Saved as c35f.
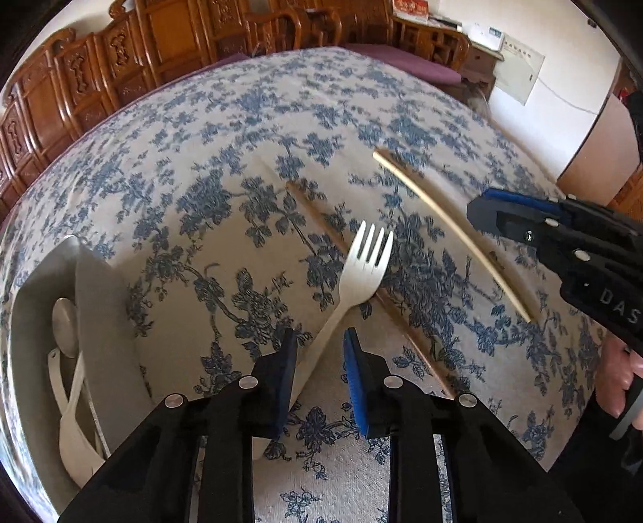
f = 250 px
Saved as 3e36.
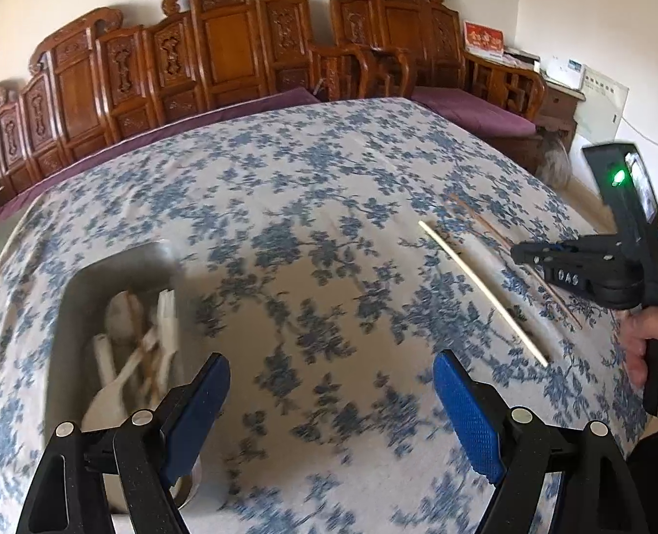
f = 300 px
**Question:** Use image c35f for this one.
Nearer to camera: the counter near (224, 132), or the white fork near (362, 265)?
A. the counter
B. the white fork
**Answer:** B.

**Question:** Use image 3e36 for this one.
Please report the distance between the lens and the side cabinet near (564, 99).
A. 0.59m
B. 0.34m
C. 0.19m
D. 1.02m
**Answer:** D.

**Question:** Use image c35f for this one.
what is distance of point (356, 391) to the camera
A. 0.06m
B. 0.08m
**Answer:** B.

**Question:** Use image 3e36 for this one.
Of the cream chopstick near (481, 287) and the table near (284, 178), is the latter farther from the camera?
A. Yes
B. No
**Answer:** A.

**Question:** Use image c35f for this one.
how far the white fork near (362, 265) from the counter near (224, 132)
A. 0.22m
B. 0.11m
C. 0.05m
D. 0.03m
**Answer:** A.

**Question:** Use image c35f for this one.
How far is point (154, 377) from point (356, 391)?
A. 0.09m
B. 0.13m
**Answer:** B.

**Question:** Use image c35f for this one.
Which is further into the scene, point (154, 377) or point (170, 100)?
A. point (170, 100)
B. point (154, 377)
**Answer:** A.

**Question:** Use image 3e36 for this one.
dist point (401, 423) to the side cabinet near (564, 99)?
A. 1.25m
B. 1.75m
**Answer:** B.

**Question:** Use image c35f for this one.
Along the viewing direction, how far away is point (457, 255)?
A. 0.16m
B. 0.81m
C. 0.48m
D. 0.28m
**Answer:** A.

